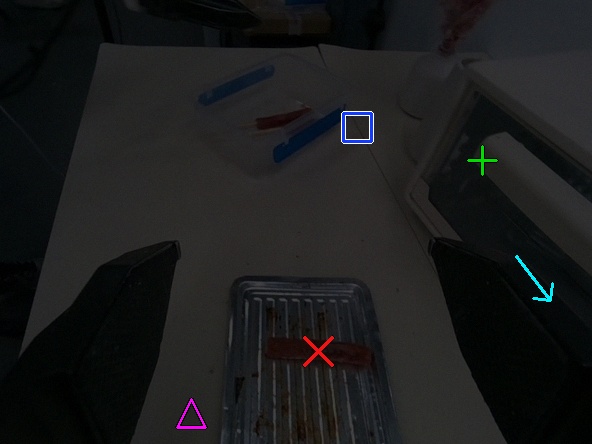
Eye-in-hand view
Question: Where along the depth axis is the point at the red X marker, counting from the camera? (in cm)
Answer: 31.7 centimeters.

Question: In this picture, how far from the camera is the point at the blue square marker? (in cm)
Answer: Estimated at 58.2 centimeters.

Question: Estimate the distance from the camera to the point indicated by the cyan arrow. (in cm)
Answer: About 6.5 centimeters.

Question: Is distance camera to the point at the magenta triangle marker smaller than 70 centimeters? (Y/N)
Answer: Y

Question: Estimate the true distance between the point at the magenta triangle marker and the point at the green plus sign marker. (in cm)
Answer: I'd say 31.0 centimeters.

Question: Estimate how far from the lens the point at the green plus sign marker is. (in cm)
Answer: 30.0 centimeters from the camera.

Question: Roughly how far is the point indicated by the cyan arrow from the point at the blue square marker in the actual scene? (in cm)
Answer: Approximately 54.6 centimeters.

